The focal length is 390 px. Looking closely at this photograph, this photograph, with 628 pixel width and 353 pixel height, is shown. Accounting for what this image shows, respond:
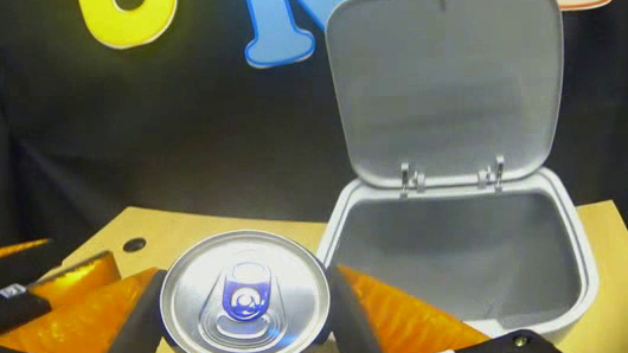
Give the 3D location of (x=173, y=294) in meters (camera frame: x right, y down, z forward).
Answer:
(-0.048, 0.050, 0.126)

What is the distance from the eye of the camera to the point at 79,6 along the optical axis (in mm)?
548

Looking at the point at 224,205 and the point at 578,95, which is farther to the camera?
the point at 224,205

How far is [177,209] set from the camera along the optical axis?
0.786m

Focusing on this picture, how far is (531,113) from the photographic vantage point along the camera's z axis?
0.288m

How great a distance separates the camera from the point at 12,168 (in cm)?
70.9

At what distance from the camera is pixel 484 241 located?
376mm

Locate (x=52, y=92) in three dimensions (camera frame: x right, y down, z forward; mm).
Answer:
(-551, -183, 648)

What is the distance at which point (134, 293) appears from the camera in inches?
4.75

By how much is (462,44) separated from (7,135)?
3.087ft

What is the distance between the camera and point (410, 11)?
25.2 cm

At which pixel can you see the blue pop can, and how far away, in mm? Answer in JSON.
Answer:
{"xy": [245, 300], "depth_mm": 125}

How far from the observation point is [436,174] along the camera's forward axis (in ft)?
1.156

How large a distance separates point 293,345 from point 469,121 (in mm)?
263

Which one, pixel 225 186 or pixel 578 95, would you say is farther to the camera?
pixel 225 186

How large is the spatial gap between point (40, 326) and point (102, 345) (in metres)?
0.023

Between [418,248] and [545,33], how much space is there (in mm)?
270

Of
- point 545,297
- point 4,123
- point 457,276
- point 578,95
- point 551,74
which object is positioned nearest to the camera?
point 551,74
